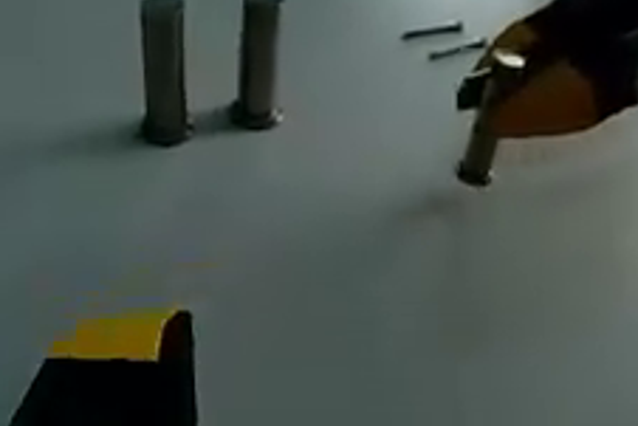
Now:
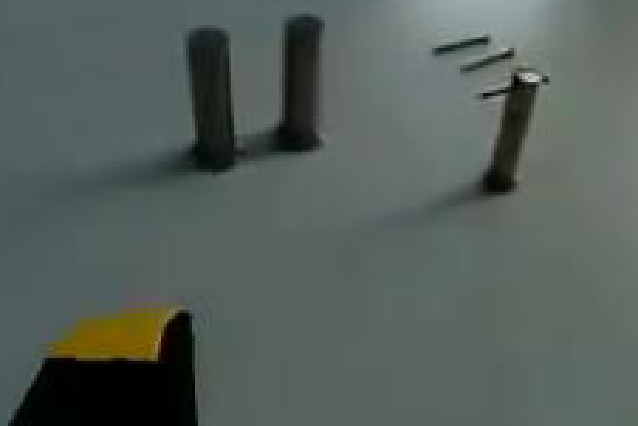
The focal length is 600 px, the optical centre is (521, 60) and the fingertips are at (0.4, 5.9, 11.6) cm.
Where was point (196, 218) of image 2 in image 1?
[148, 193]
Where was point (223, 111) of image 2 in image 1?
[175, 83]
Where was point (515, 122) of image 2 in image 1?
[489, 114]
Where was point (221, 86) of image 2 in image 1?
[174, 56]
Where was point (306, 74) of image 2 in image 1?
[263, 50]
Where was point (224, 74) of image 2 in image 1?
[177, 44]
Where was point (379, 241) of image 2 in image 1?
[333, 228]
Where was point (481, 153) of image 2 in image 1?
[447, 143]
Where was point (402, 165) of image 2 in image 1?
[362, 149]
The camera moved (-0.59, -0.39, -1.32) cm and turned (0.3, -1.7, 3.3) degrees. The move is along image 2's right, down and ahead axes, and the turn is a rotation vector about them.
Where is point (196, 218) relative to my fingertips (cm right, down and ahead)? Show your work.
Same point in image 1: (148, 193)
Lens distortion: too large to triangulate
Depth ≈ 22.5 cm
Right of the camera ≈ -14.0 cm
Down from the camera ≈ 6.8 cm
Offset = (right, down, depth) - fingertips = (-14.0, 6.8, 22.5) - (0.4, 5.9, 11.6) = (-14.4, 0.9, 10.9) cm
Would closing now pinch that exact spot? no
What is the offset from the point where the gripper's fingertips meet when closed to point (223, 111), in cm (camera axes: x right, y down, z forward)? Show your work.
Same point in image 1: (175, 83)
Lens distortion: too large to triangulate
Depth ≈ 24.6 cm
Right of the camera ≈ -13.4 cm
Down from the camera ≈ 2.3 cm
Offset = (right, down, depth) - fingertips = (-13.4, 2.3, 24.6) - (0.4, 5.9, 11.6) = (-13.8, -3.6, 13.0) cm
Would closing now pinch that exact spot? no
